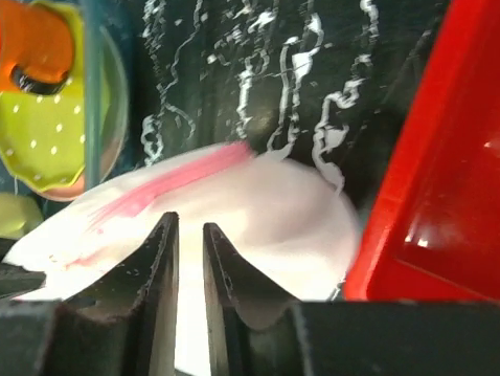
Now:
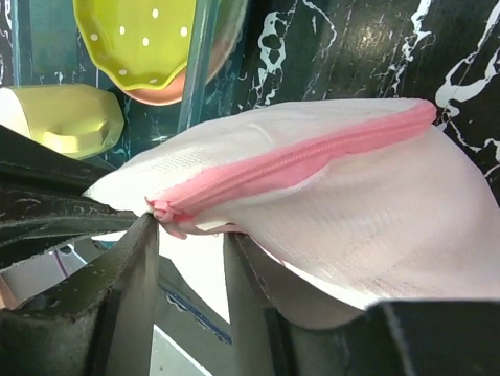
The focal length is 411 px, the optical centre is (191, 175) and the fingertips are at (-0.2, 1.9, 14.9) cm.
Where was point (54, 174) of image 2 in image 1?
out of view
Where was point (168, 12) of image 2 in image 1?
[69, 125]
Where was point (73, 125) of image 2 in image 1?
out of view
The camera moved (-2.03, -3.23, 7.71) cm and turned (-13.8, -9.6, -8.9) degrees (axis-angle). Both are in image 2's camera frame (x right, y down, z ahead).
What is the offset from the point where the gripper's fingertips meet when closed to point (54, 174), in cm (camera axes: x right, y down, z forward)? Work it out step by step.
Match in image 1: out of view, so can't triangulate
Depth by eye ~ 14.1 cm
Right of the camera = (x - centre x) * depth / focal length = (54 - 191) * 14.1 / 411 = -4.7 cm
Down from the camera = (y - centre y) * depth / focal length = (174 - 175) * 14.1 / 411 = 0.0 cm
From the fingertips = (right, down, depth) - fingertips = (-4.7, 0.0, 14.1) - (-0.2, 1.9, 14.9) = (-4.5, -1.9, -0.8) cm
Between the fingers? no
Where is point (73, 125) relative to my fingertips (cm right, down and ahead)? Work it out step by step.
Match in image 1: out of view, so can't triangulate
Depth by eye ~ 38.4 cm
Right of the camera = (x - centre x) * depth / focal length = (73 - 191) * 38.4 / 411 = -11.0 cm
Down from the camera = (y - centre y) * depth / focal length = (125 - 175) * 38.4 / 411 = -4.7 cm
From the fingertips = (right, down, depth) - fingertips = (-11.0, -4.7, 38.4) - (-0.2, 1.9, 14.9) = (-10.8, -6.6, 23.5) cm
Between the fingers? no
